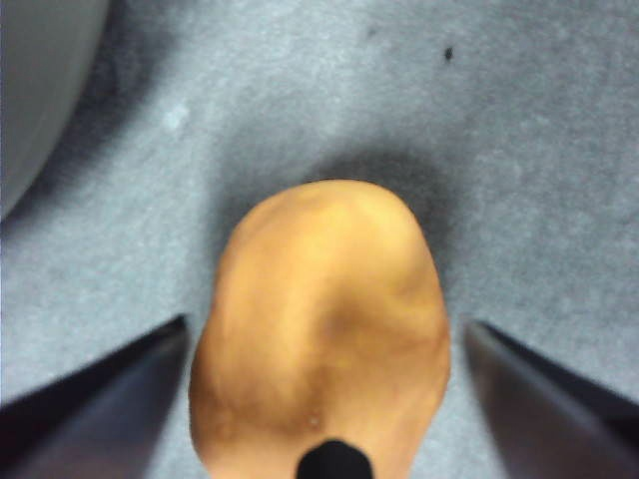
What about the orange-brown potato at [324, 344], within 2.4 cm of the jaw tips? True or false?
Answer:
false
